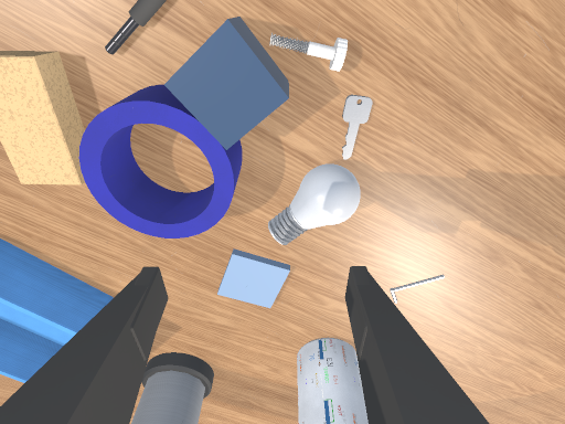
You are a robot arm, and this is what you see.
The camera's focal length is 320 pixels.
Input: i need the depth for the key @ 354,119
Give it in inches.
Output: Around 9.4 inches.
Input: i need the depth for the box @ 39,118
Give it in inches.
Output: Around 8.6 inches.
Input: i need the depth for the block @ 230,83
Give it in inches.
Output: Around 7.1 inches.
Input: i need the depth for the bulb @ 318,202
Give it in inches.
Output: Around 9.1 inches.
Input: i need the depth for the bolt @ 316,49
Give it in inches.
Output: Around 8.1 inches.
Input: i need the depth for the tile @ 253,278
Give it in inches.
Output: Around 12.7 inches.
